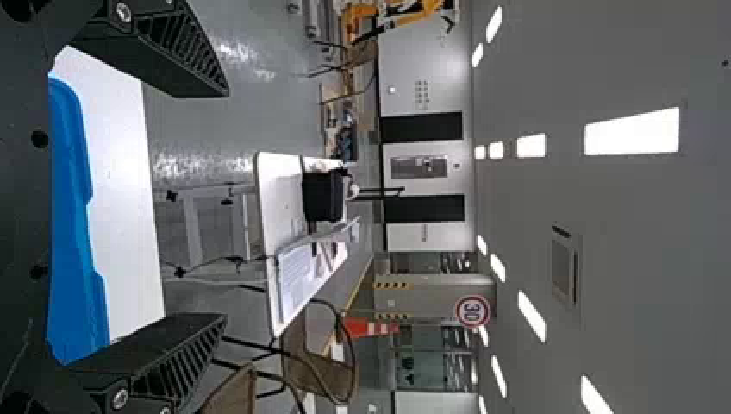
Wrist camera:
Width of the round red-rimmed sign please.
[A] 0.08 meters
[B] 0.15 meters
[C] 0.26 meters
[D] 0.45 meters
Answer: [D] 0.45 meters
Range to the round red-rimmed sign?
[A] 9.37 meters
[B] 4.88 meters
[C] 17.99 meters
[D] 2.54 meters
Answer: [B] 4.88 meters
